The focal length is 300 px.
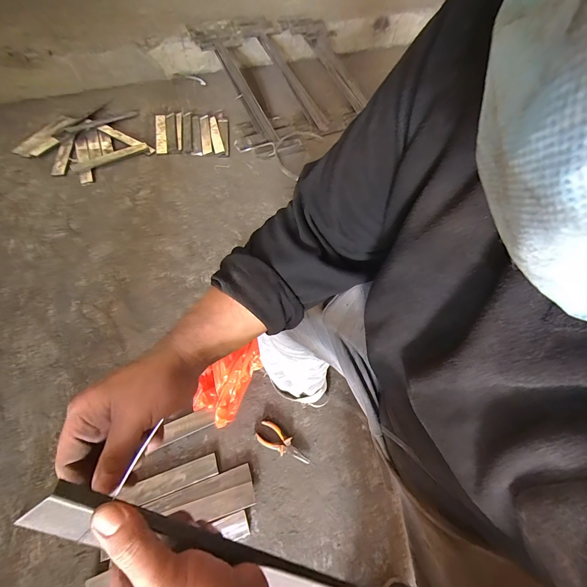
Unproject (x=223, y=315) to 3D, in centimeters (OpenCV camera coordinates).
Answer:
(-7.4, 2.3, 31.8)

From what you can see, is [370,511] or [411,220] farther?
[370,511]

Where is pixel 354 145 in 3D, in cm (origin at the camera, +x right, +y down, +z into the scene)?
(5.7, -13.8, 27.9)

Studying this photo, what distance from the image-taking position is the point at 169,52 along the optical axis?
6.287 ft

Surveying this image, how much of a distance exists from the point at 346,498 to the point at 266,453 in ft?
0.72

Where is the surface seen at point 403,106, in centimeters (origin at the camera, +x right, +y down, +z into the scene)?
(8.3, -14.0, 22.4)

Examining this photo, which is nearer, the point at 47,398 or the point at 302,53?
the point at 47,398

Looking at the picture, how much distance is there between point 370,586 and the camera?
2.095 ft

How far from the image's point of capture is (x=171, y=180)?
1.34m

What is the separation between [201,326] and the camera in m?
0.31

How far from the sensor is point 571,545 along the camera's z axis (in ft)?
0.56

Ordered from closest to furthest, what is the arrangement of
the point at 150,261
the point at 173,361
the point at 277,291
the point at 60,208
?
1. the point at 173,361
2. the point at 277,291
3. the point at 150,261
4. the point at 60,208

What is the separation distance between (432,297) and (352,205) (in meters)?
0.12

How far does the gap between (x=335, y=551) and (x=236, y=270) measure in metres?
0.72

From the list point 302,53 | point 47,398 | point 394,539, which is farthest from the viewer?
point 302,53

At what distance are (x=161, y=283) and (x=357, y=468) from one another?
2.700ft

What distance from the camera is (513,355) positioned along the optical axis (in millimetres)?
183

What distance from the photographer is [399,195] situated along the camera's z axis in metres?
0.25

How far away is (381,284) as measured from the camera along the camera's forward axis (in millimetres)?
298

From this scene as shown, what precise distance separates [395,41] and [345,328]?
251.9 centimetres

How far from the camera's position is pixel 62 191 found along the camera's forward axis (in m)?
1.26

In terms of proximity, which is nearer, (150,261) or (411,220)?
(411,220)

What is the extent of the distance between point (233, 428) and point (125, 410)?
1.978 feet
